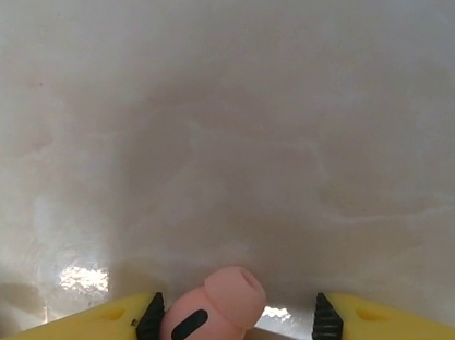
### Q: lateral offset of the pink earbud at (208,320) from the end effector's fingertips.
0.3 inches to the left

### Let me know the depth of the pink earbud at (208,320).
About 3.3 inches

